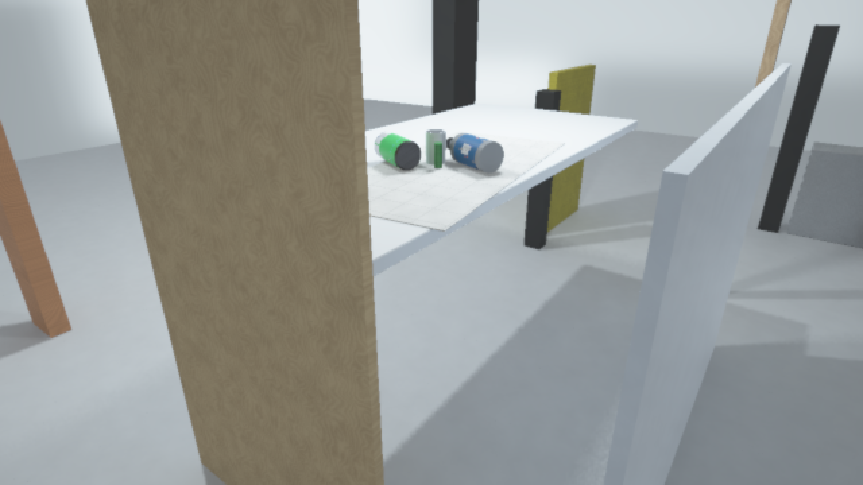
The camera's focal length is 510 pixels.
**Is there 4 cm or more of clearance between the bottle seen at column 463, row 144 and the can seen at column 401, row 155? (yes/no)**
Yes

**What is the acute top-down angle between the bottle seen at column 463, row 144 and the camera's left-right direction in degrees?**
57 deg

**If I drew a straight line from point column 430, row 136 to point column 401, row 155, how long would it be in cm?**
9 cm

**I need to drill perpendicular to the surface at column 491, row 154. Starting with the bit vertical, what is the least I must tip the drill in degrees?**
90 deg

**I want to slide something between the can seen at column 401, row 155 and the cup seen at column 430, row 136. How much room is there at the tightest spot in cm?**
3 cm

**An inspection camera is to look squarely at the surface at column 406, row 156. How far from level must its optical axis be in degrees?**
0 deg

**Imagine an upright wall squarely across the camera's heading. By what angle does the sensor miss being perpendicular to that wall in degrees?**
66 deg

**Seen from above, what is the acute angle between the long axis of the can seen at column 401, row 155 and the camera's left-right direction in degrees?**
62 deg

